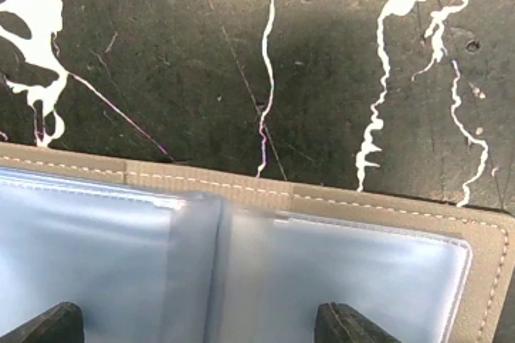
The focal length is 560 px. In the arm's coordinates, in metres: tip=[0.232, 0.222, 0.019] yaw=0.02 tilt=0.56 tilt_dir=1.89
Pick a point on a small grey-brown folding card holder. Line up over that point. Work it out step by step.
Small grey-brown folding card holder: at (200, 272)
Spot straight below the gripper: (203, 300)
Gap right in the picture ≈ -0.001 m
Gap up in the picture ≈ 0.009 m
Picture right, in the arm's axes = (cos(yaw), sin(yaw)) = (cos(0.02), sin(0.02)) = (1.000, 0.020)
Picture up, in the arm's axes = (-sin(yaw), cos(yaw)) = (-0.020, 1.000)
Move = gap right · picture right + gap up · picture up = -0.001 · (1.000, 0.020) + 0.009 · (-0.020, 1.000) = (-0.001, 0.009) m
New position = tip + move = (0.232, 0.222) + (-0.001, 0.009) = (0.231, 0.231) m
Length of the move = √((-0.001)² + 0.009²) = 0.009 m
Lined up before the move (within 0.02 m)? 0.009 < 0.02, so yes
